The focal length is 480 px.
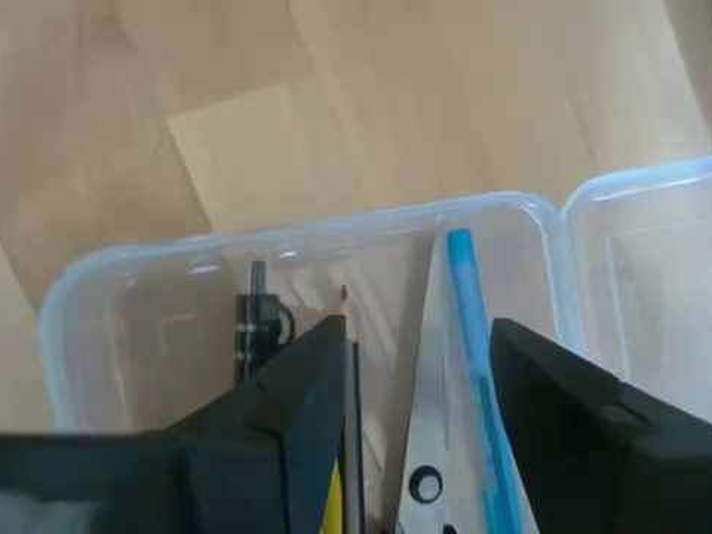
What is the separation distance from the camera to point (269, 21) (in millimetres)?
140

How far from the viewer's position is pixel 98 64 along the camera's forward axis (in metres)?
0.126

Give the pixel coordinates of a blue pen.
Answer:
(465, 321)

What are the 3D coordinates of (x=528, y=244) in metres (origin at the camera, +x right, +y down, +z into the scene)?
(0.061, -0.008, 0.168)

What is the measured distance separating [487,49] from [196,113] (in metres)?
0.100

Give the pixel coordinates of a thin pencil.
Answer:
(350, 377)

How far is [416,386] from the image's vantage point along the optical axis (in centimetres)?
15.0

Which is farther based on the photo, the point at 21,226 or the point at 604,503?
the point at 21,226

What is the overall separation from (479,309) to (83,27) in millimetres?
136

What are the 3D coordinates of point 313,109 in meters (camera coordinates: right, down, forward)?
(-0.012, -0.047, 0.144)

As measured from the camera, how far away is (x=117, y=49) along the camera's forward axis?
12.7cm

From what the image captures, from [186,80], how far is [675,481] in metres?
0.137

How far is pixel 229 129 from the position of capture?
0.136 meters

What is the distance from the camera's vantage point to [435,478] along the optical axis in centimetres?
14.9

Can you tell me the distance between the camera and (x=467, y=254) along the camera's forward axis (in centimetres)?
15.4

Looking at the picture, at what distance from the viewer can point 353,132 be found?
0.485ft

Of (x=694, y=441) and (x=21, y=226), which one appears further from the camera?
(x=21, y=226)

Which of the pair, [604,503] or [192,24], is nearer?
[604,503]

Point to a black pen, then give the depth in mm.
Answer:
[254, 330], 134 mm

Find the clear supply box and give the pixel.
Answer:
(301, 236)

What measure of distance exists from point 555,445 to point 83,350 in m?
0.111
